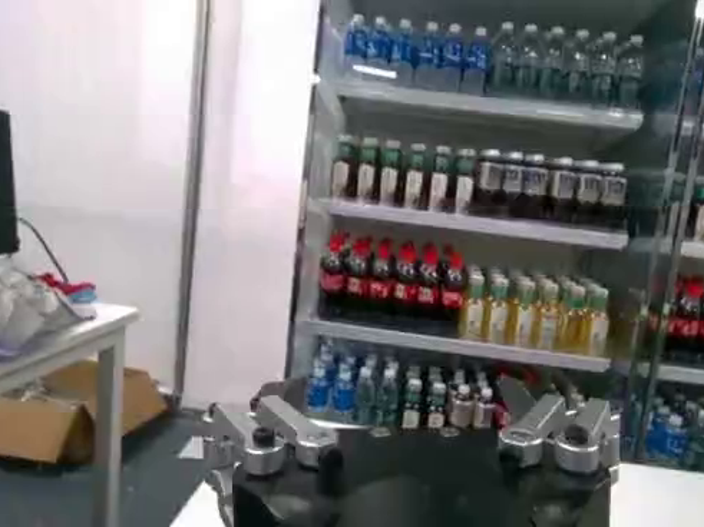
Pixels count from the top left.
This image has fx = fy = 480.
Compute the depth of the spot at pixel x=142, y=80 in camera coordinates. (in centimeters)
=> 207 cm from the camera.
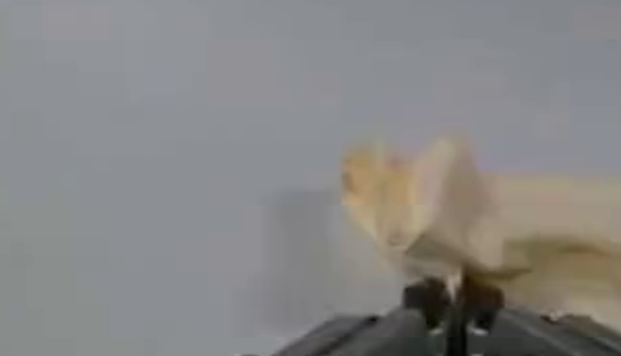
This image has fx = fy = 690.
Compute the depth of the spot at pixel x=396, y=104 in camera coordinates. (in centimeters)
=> 32 cm from the camera.
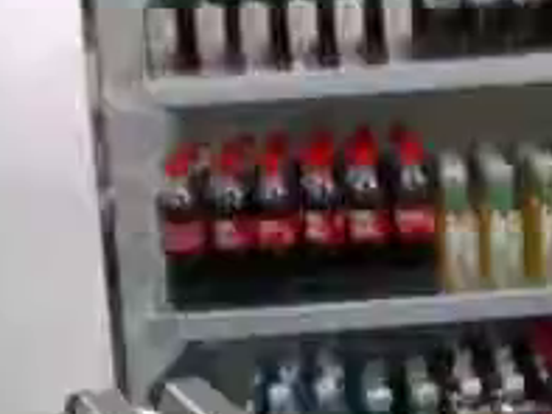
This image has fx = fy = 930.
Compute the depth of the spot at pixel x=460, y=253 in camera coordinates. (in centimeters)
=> 142 cm from the camera.
